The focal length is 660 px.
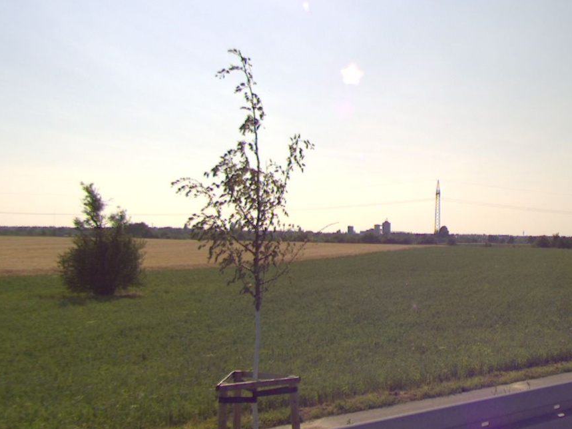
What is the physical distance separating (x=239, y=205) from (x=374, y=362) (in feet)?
44.4

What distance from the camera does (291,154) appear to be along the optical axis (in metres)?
6.47

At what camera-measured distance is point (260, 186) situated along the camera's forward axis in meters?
6.27

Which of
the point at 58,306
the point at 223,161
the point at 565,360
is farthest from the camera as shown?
the point at 58,306

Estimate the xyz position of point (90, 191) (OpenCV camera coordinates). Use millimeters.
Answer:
(-11601, -1253, 42696)

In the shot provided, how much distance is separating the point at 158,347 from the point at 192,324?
5.20m

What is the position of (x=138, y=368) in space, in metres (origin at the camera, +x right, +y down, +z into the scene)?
(-3.94, 4.05, 18.68)

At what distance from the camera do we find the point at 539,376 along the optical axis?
59.8 ft

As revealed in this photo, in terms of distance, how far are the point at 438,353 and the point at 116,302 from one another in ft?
65.9

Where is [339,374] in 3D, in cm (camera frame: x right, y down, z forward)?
(141, 404, 1714)

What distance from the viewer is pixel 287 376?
1746 cm

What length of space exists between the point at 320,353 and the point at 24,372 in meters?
8.21

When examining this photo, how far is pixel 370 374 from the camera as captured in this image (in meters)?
17.2

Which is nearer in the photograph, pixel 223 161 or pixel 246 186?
pixel 246 186

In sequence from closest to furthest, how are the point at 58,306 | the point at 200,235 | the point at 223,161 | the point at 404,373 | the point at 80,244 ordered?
the point at 200,235
the point at 223,161
the point at 404,373
the point at 58,306
the point at 80,244

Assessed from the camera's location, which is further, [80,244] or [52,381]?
[80,244]

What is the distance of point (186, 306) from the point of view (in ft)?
113

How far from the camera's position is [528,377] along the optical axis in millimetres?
18049

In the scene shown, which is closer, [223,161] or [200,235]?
[200,235]

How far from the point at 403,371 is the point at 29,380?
9389 mm

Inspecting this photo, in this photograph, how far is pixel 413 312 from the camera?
31.6m

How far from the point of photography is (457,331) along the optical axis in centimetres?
2530

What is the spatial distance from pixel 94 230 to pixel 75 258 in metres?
2.76
